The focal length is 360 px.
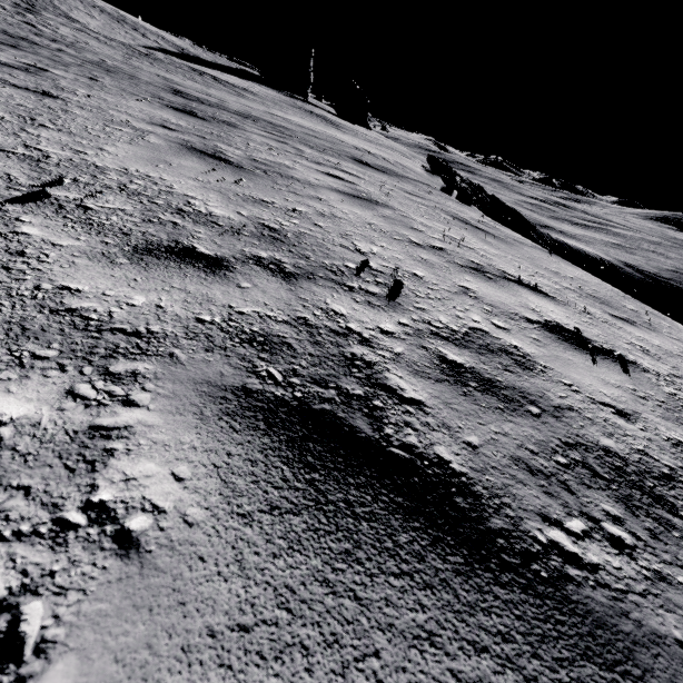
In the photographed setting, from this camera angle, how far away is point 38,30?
604 inches

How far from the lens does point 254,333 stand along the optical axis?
1.30 meters

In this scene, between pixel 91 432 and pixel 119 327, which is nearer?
pixel 91 432

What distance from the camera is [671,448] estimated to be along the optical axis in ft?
4.78

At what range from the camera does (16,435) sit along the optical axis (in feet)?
2.42

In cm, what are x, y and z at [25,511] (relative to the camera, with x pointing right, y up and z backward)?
(-57, -30, -63)

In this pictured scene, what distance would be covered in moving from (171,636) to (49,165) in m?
2.74

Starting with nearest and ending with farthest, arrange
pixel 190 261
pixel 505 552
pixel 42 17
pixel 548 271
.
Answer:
pixel 505 552, pixel 190 261, pixel 548 271, pixel 42 17

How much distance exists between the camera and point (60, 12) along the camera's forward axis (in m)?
26.3

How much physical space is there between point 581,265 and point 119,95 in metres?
59.5

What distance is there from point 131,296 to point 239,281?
458 millimetres

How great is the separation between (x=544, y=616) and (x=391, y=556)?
34cm

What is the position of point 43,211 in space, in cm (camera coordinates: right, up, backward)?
(-138, 60, -165)

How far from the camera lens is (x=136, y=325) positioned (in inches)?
45.3

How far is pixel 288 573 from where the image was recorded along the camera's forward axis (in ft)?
2.18

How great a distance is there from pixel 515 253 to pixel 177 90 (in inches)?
485

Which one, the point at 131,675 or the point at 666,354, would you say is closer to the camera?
the point at 131,675

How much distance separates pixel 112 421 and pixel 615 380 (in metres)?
2.24

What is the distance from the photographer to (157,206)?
6.99 ft

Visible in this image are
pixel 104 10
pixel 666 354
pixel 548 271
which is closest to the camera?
pixel 666 354

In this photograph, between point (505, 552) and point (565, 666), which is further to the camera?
point (505, 552)

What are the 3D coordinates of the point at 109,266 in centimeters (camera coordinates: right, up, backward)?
(-92, 30, -141)

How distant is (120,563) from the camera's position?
23.8 inches
